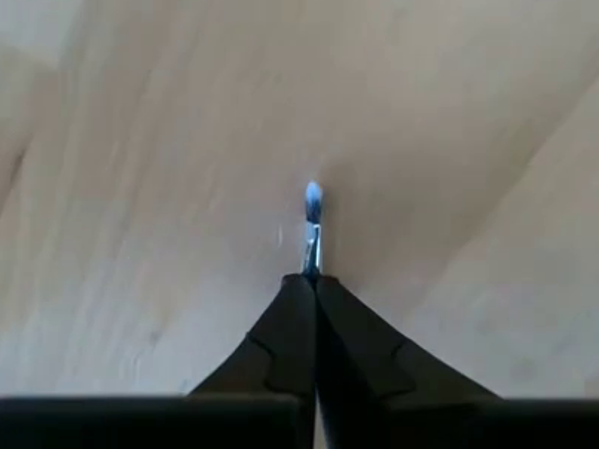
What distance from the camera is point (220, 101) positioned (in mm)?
94

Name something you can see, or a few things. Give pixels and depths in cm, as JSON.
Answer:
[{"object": "thin brush", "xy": [312, 234], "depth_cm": 10.4}]

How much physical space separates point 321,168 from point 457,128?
1.07 inches

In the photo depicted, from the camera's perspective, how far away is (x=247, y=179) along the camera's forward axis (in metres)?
0.100

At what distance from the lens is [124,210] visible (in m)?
0.103

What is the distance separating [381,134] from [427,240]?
25 mm

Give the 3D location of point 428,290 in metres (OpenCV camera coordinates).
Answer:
(0.028, 0.014, 0.108)

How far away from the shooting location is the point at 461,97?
0.093 meters

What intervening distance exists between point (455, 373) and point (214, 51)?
0.227ft

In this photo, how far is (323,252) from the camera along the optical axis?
10.5 centimetres

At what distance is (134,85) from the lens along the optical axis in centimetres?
9.3

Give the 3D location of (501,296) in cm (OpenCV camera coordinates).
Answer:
(4.4, 1.6, 10.8)

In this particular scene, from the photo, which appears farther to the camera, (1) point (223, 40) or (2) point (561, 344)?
(2) point (561, 344)

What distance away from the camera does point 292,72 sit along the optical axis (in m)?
0.092

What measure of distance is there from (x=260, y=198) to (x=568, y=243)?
0.211ft

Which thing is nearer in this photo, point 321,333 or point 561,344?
point 321,333

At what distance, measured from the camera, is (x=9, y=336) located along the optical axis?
116 millimetres
